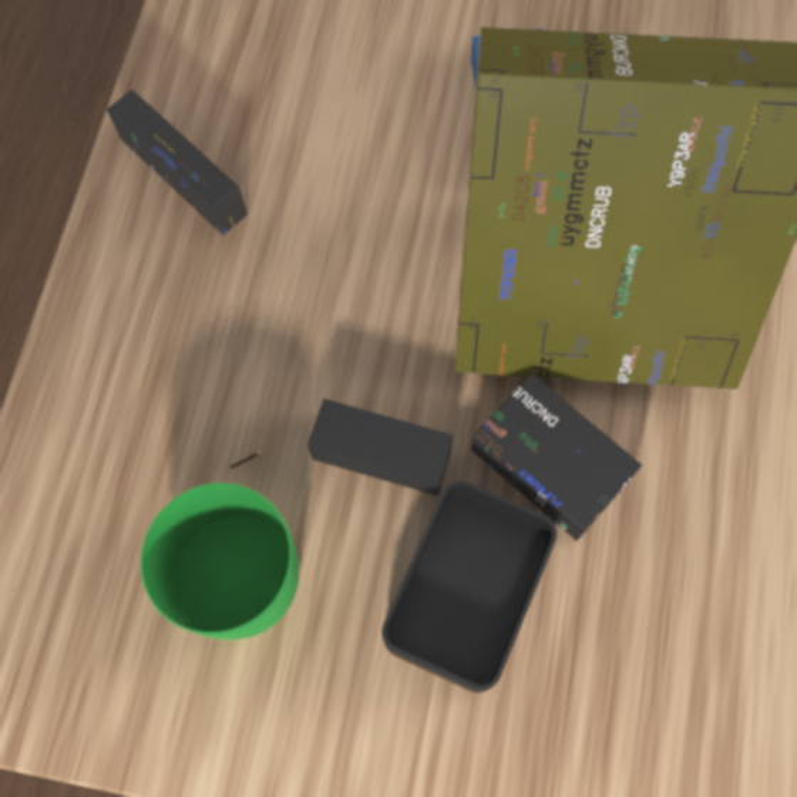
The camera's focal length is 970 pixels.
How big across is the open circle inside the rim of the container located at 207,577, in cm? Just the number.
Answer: 7.6
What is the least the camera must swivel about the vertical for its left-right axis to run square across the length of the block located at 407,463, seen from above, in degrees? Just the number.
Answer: 70
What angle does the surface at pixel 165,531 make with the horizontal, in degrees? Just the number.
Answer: 88
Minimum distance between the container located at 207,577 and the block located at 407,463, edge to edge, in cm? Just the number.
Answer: 4.2
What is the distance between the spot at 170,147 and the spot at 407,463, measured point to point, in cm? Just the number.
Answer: 25.4
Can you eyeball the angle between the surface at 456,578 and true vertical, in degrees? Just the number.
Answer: 90
